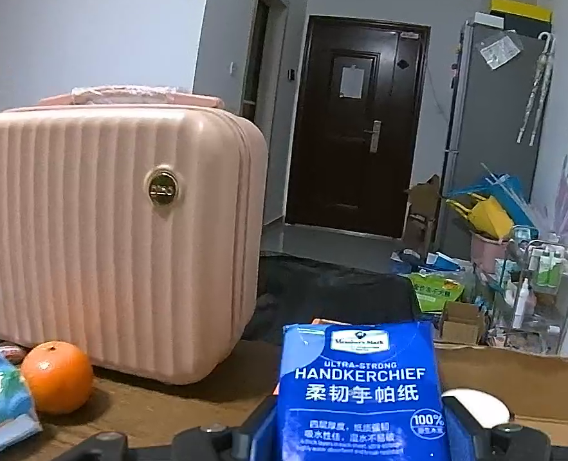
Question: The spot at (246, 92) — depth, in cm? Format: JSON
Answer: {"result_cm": 360.9}

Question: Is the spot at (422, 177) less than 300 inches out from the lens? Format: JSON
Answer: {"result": true}

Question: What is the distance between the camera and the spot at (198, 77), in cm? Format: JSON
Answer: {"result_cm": 260.8}

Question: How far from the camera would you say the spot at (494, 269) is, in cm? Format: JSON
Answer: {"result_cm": 223.6}

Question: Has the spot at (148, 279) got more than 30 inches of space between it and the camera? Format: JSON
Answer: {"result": false}

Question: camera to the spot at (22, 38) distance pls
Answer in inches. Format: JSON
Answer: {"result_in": 109.8}

